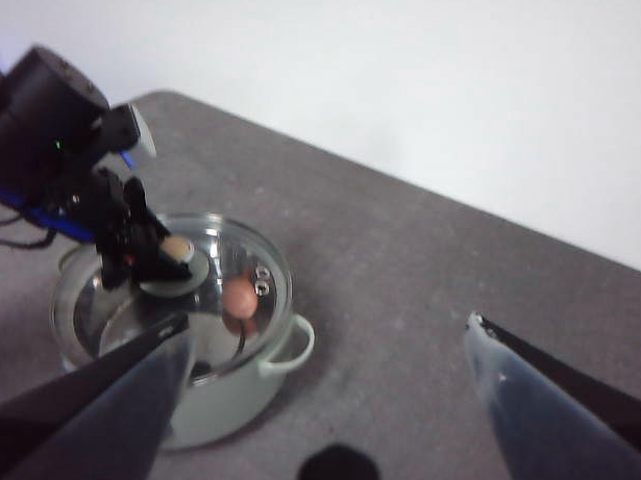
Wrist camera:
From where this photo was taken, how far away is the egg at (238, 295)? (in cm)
56.2
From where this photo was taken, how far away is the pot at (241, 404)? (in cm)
47.6
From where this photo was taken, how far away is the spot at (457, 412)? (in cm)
57.0
